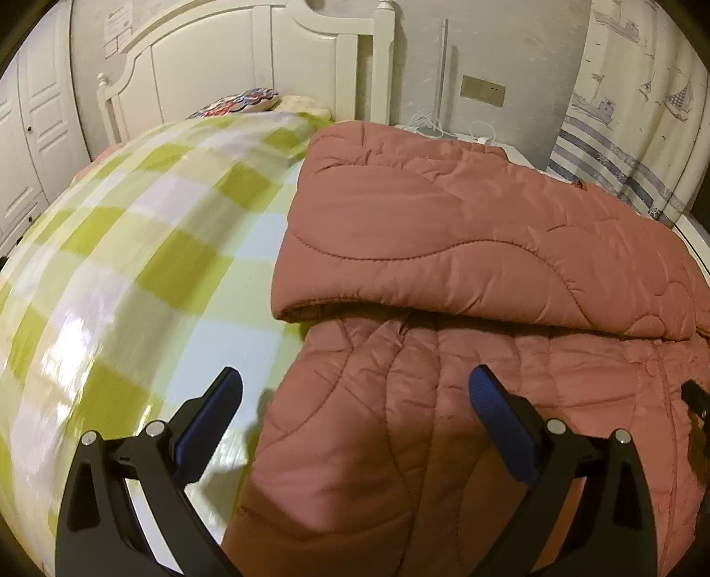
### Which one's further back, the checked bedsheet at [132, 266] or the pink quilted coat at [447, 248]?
the checked bedsheet

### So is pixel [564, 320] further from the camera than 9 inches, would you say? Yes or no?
no

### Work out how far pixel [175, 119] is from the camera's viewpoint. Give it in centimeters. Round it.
96 centimeters

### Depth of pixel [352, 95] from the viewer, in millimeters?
856 millimeters

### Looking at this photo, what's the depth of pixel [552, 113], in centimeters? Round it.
75 centimeters

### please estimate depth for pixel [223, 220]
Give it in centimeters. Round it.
21 centimeters

